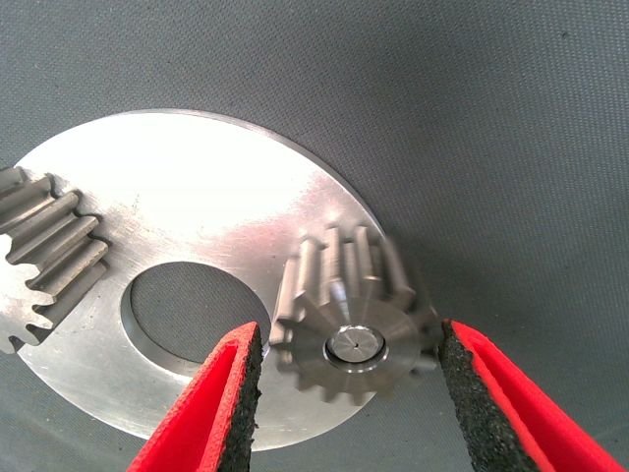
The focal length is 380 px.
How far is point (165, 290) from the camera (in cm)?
12.5
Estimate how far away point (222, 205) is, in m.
0.105
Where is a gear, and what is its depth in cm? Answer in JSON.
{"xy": [352, 339], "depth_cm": 8.8}
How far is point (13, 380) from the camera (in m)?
0.149
